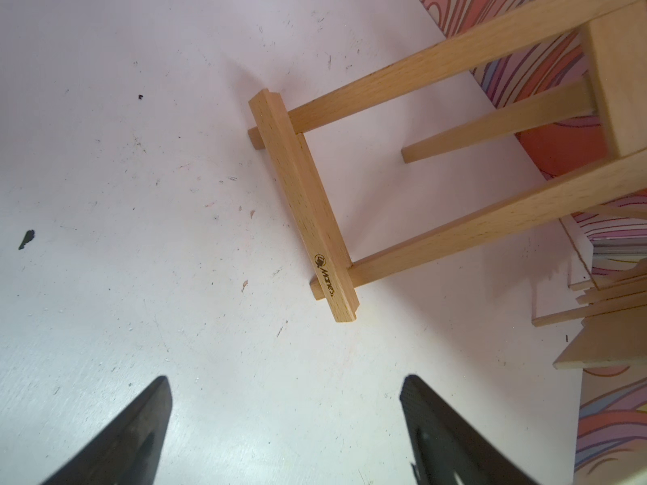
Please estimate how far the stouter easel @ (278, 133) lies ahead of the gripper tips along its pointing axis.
16.2 centimetres
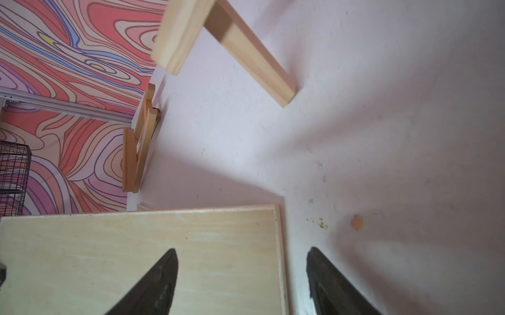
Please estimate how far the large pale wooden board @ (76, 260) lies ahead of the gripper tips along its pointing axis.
8.4 centimetres
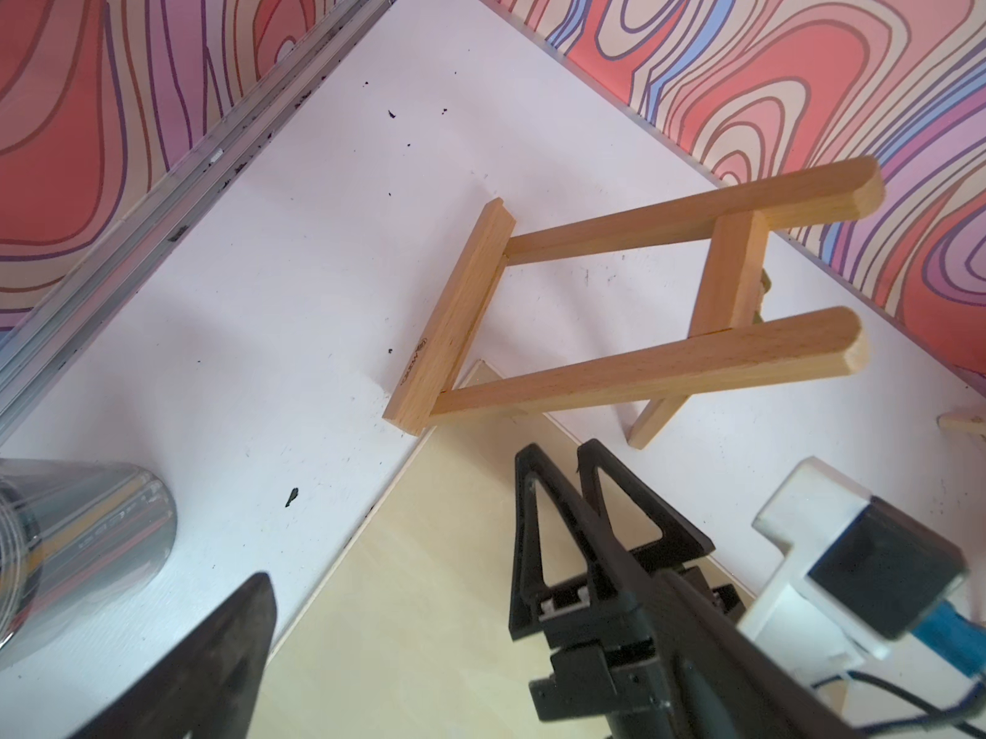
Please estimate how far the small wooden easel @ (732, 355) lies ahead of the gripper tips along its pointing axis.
9.1 centimetres
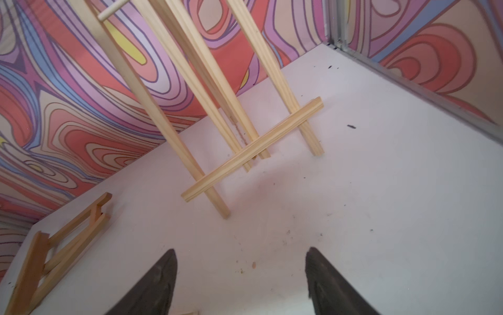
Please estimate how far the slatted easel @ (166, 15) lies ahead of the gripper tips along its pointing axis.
18.3 centimetres
